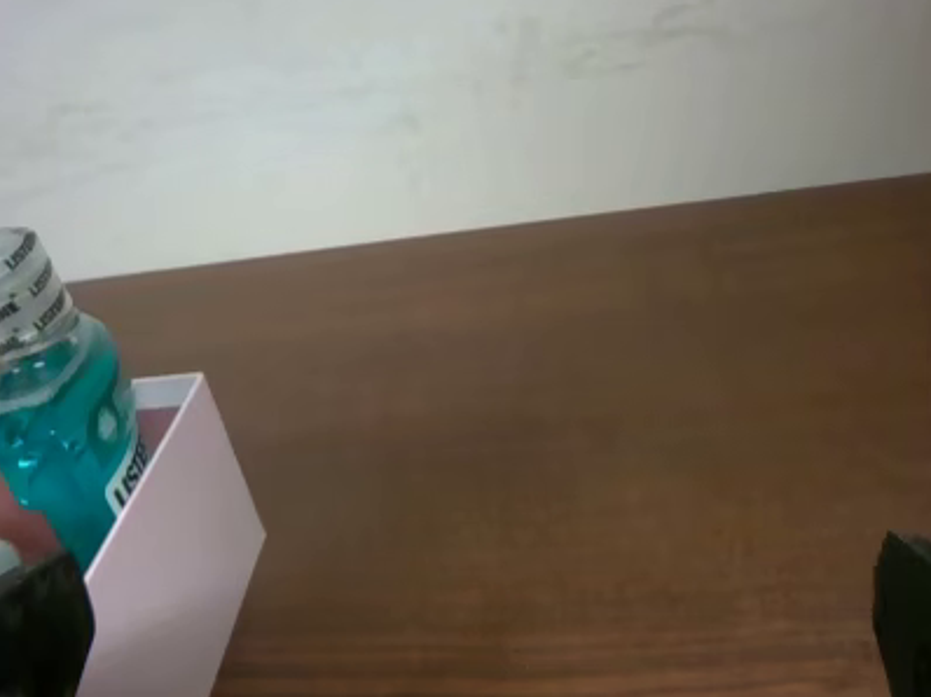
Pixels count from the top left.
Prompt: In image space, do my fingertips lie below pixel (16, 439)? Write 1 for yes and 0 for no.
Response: 1.

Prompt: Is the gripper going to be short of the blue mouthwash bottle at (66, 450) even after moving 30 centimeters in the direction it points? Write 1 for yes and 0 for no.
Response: 0

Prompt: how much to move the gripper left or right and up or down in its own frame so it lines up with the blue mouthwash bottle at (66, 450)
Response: Left by 11.8 centimeters, then down by 6.4 centimeters.

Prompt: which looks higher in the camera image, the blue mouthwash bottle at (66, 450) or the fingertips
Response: The blue mouthwash bottle at (66, 450).

